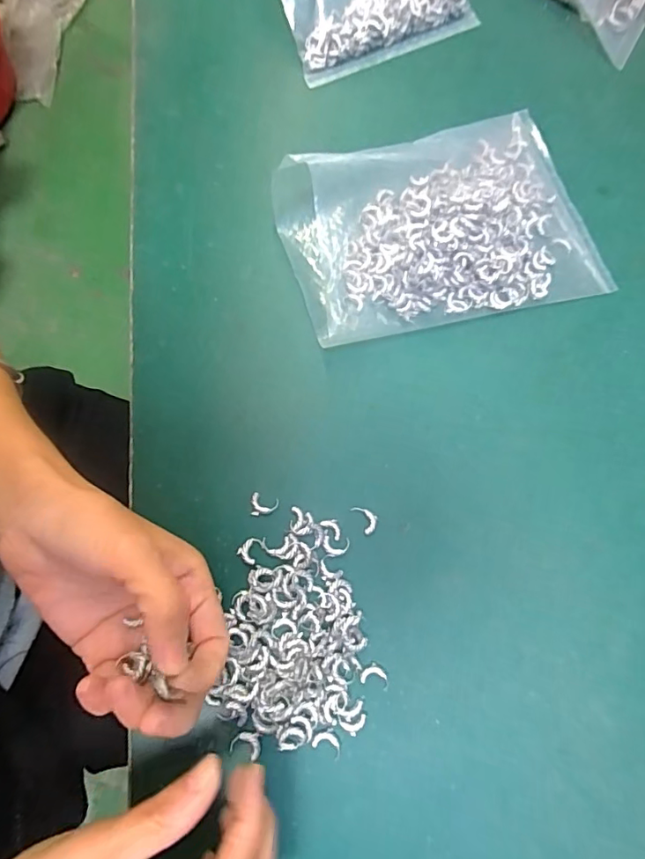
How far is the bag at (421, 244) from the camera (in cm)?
31.8
